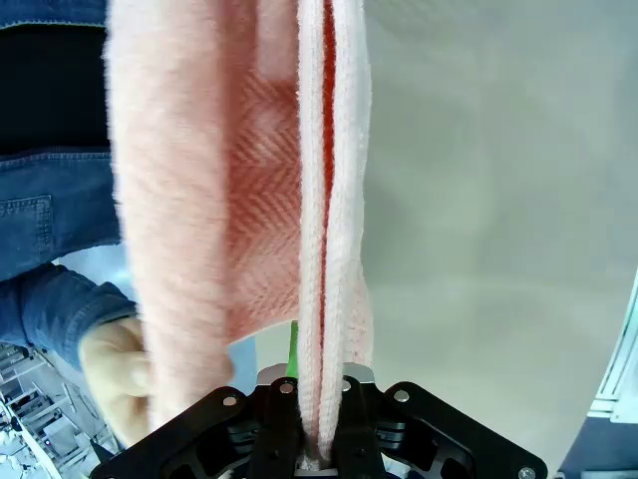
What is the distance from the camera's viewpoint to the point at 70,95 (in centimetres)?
27.8

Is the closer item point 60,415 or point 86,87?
point 86,87

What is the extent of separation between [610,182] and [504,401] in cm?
35.9

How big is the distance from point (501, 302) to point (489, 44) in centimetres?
34.6

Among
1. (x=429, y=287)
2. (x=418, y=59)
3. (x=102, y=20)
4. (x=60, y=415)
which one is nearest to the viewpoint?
(x=102, y=20)

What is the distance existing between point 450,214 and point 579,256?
19.2 cm

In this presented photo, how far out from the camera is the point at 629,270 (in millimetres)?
359

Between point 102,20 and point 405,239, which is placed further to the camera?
point 405,239

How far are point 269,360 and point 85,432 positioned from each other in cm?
470.1

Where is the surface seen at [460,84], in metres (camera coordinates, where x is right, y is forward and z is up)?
(0.182, 0.408, 0.205)

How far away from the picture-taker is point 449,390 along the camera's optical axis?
512 mm

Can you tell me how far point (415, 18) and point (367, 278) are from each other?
0.376m

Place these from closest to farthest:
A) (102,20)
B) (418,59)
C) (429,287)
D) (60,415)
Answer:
(102,20) < (418,59) < (429,287) < (60,415)

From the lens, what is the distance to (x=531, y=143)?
388mm

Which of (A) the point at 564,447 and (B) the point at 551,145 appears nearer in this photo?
(B) the point at 551,145

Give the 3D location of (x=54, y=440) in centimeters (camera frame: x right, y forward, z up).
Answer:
(-345.9, 330.9, -256.2)

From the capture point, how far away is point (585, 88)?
0.337m

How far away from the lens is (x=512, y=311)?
0.446 m

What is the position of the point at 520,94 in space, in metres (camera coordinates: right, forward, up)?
(0.255, 0.378, 0.190)

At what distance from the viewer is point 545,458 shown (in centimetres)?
46.2

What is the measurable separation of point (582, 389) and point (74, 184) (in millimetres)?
727

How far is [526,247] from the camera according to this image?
42.1 cm

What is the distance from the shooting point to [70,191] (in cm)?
31.2
